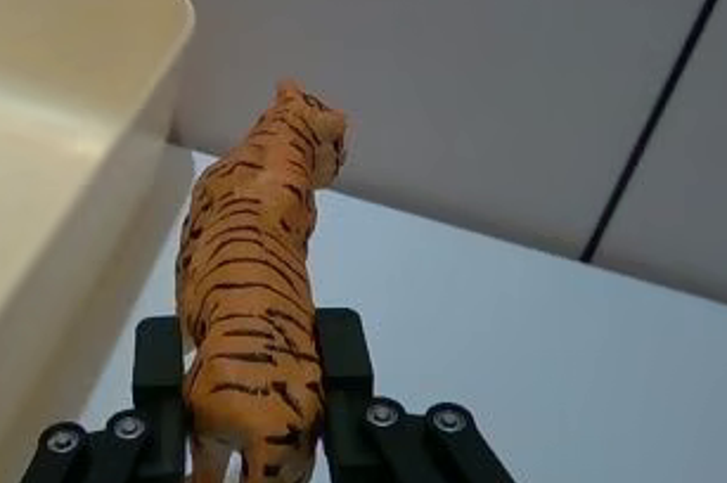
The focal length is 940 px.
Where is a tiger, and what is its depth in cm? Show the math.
Position in the image: (254, 280)
Endpoints: (177, 301), (314, 313)
Size in pixels = sqrt((314 - 177)^2 + (313 - 301)^2) = 138 px
Real size: about 2.4 cm
Distance = focal length * real size / size in pixels = 940 * 2.4 / 138 = 16.3 cm
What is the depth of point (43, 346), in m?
0.280
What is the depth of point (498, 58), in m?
0.350
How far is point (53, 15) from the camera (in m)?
0.385
